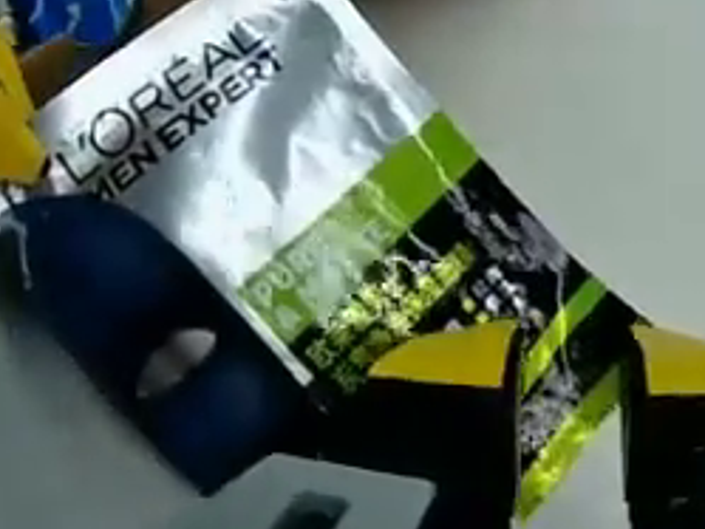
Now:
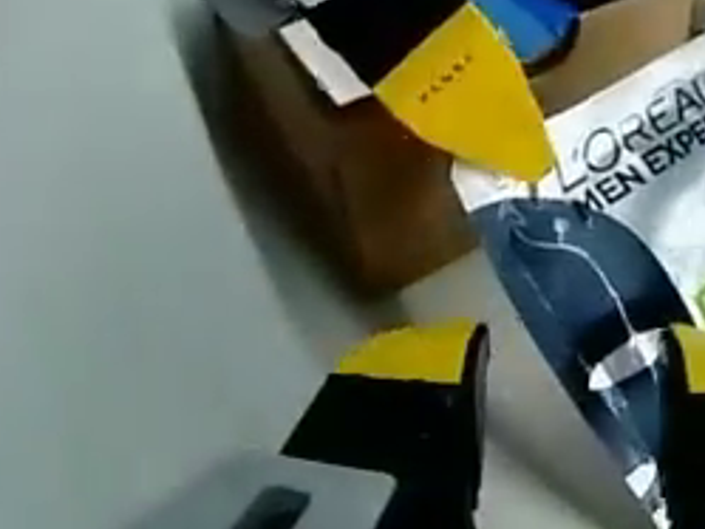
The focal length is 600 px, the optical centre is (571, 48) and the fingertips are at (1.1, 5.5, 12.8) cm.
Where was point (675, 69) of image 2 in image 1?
[202, 21]
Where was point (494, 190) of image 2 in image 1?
[2, 197]
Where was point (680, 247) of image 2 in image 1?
[211, 231]
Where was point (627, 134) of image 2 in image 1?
[142, 108]
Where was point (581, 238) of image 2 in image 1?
[82, 238]
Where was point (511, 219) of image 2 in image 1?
[14, 227]
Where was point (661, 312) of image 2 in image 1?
[187, 311]
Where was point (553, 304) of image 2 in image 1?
[59, 314]
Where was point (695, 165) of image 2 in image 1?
[222, 130]
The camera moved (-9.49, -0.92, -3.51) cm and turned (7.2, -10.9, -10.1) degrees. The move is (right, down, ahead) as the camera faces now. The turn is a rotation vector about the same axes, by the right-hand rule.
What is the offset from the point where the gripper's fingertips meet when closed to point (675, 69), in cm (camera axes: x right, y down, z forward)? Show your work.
In image 1: (202, 21)
Lens distortion: too large to triangulate
Depth ≈ 17.7 cm
Right of the camera = (x - centre x) × depth / focal length = (675 - 571) × 17.7 / 600 = 3.1 cm
Down from the camera = (y - centre y) × depth / focal length = (69 - 48) × 17.7 / 600 = 0.6 cm
Offset = (right, down, depth) - fingertips = (3.1, 0.6, 17.7) - (1.1, 5.5, 12.8) = (2.0, -4.9, 4.9) cm
If I closed now, would that point be between the fingertips? no
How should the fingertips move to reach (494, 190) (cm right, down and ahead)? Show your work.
In image 1: (2, 197)
Lens distortion: too large to triangulate
Depth ≈ 14.1 cm
Right of the camera ≈ -1.9 cm
Down from the camera ≈ 3.5 cm
Offset = (right, down, depth) - fingertips = (-1.9, 3.5, 14.1) - (1.1, 5.5, 12.8) = (-3.0, -2.0, 1.3) cm
If I closed now, would that point be between the fingertips? no
